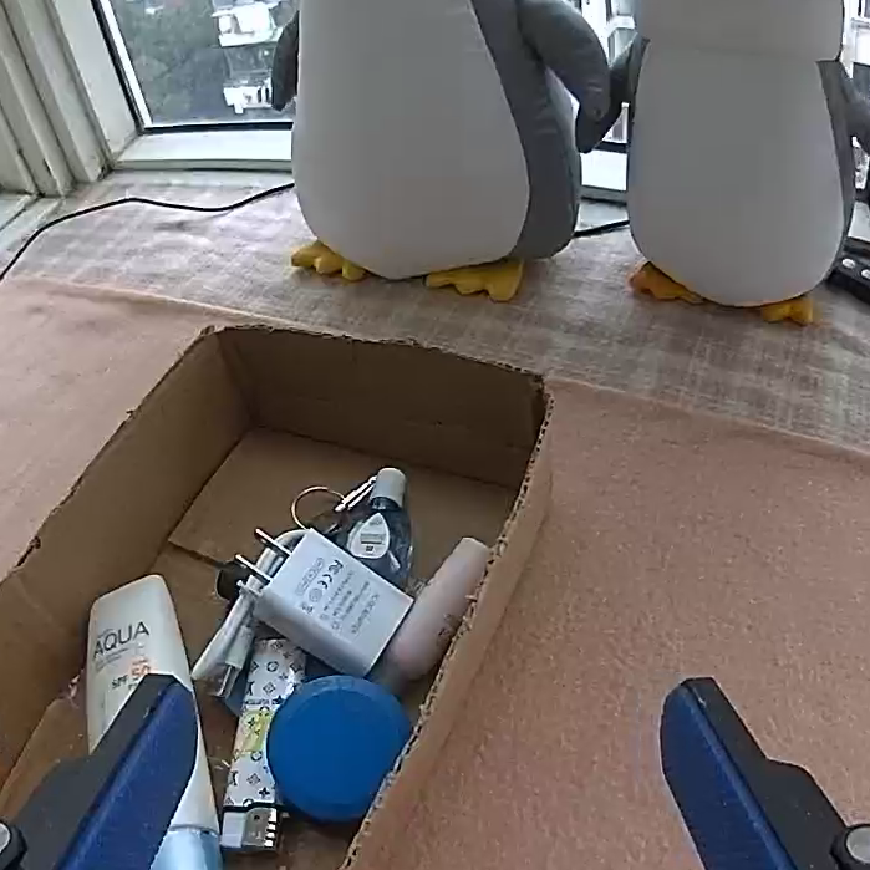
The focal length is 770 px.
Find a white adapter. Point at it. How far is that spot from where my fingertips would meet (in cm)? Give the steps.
Where the fingertips would meet: pixel (432, 694), depth ≈ 12.9 cm
White adapter: pixel (321, 599), depth ≈ 26.3 cm
Ahead = object depth - fingertip depth = 26.3 - 12.9 = 13.4 cm
Right of the fingertips ≈ -3.7 cm
Down from the fingertips ≈ 0.4 cm
Distance = √(ahead² + right² + down²) = √(13.4² + (-3.7)² + 0.4²) = 13.9 cm
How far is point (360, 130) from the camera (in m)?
0.384
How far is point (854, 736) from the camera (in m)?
0.235
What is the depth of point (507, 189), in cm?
39.0
